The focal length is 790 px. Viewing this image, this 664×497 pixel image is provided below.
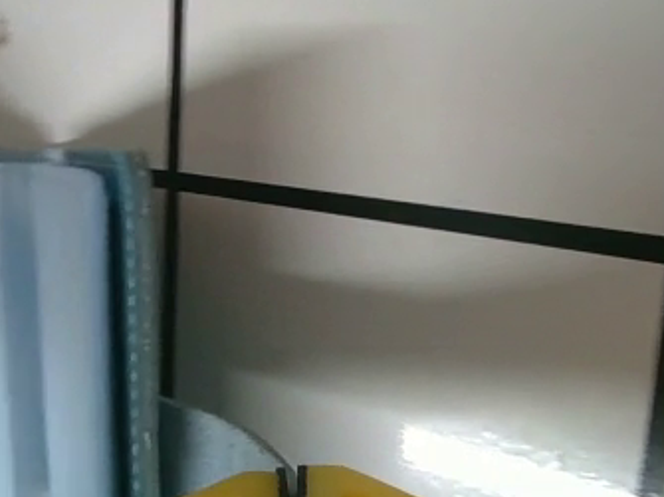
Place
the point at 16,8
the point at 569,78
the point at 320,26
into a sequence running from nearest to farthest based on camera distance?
the point at 569,78
the point at 320,26
the point at 16,8

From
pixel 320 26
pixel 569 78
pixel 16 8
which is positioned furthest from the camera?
pixel 16 8

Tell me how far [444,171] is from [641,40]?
35 millimetres

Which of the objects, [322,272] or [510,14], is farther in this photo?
[322,272]

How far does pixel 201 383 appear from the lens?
0.551 ft

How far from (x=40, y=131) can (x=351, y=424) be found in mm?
105

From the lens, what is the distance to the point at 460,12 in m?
0.126

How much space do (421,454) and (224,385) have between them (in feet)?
0.149

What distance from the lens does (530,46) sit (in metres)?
0.121

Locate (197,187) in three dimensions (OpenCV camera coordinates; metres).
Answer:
(-0.028, -0.013, 0.162)

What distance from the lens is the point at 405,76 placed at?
133mm

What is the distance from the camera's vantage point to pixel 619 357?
0.120 m

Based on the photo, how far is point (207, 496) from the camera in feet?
0.268

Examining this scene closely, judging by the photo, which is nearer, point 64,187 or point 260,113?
point 64,187

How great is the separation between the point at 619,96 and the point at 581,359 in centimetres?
4.0

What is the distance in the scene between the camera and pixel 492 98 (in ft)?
0.411

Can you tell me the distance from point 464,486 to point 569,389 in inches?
1.04

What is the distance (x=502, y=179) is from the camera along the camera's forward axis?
0.126m

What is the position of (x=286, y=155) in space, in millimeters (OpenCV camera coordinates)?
(-9, -18, 148)

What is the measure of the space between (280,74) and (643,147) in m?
0.066

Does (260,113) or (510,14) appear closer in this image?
(510,14)

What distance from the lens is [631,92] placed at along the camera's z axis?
0.114 m

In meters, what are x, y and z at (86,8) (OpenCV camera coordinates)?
(-0.056, -0.055, 0.174)
